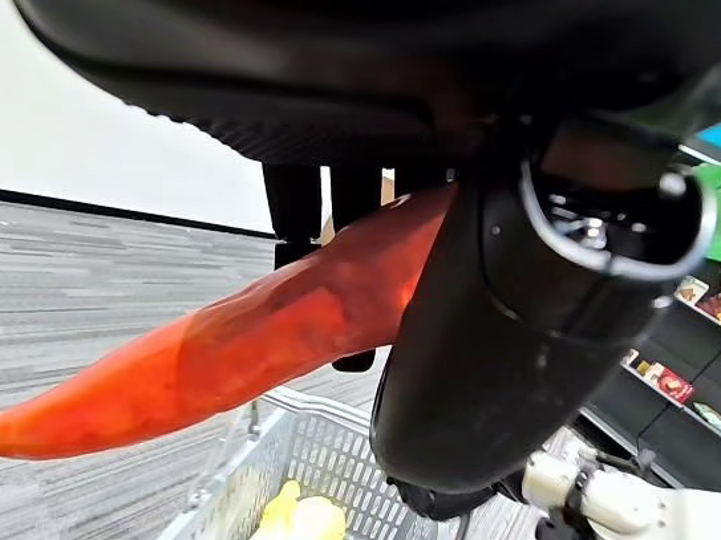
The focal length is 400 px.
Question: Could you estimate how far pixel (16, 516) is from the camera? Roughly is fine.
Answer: It's 729 mm away.

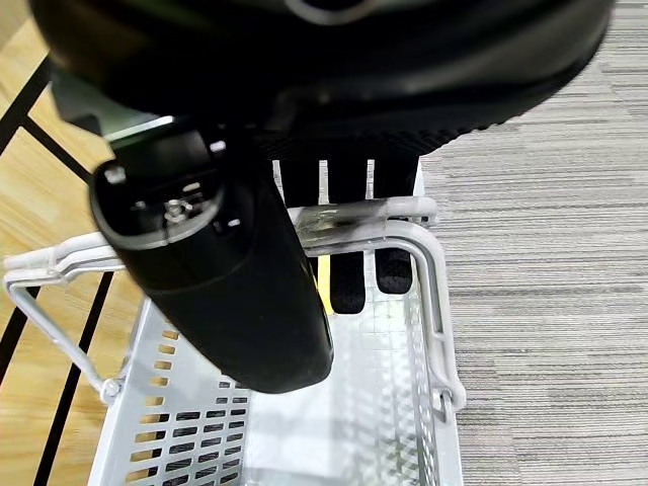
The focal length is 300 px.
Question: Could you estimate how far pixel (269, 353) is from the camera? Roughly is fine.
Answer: It's 90 mm away.

